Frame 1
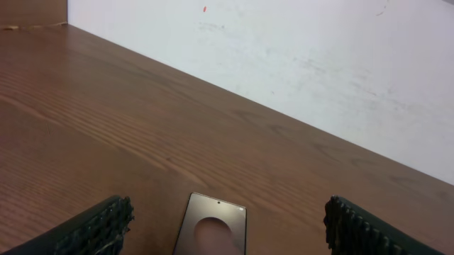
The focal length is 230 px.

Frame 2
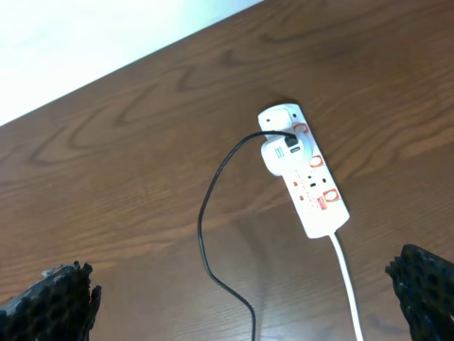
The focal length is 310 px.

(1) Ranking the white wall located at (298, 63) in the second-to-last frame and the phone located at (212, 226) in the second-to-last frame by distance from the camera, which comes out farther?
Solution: white wall
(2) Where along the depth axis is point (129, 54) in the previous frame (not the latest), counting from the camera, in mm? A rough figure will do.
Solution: 591
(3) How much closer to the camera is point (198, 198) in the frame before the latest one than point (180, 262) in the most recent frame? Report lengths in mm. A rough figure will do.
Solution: 212
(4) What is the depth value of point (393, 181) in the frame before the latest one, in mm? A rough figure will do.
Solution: 514
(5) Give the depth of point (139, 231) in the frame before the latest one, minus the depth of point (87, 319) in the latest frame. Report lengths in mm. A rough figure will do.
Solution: 145
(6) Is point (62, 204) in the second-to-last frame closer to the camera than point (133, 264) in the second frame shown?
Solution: Yes
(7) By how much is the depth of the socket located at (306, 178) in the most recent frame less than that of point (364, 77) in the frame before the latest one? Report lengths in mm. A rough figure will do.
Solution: 93
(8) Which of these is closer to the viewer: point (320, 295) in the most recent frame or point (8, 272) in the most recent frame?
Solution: point (320, 295) in the most recent frame
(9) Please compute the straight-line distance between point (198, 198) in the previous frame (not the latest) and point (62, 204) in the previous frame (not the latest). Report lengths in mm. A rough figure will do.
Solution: 143
